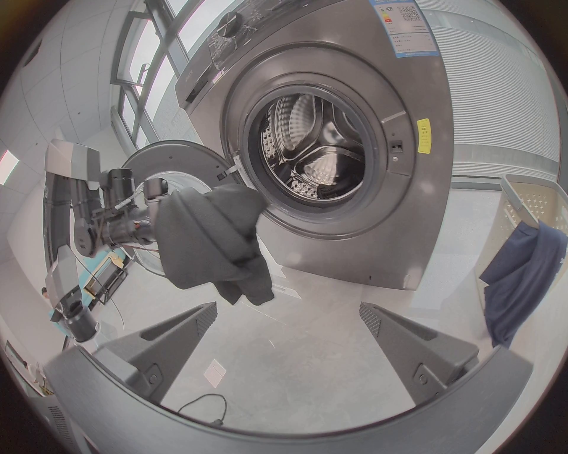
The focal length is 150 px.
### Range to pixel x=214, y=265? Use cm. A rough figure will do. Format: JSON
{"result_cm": 15}

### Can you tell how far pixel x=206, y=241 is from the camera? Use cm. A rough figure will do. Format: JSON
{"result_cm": 15}

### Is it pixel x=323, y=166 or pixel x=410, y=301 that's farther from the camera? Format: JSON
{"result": "pixel x=323, y=166"}

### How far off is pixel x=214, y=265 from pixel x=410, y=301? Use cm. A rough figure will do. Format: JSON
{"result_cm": 55}

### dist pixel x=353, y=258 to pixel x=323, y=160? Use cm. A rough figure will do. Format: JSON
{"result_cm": 40}

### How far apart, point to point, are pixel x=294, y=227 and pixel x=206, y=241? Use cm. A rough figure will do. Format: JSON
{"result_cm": 36}

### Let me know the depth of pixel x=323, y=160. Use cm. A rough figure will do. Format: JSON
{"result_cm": 58}

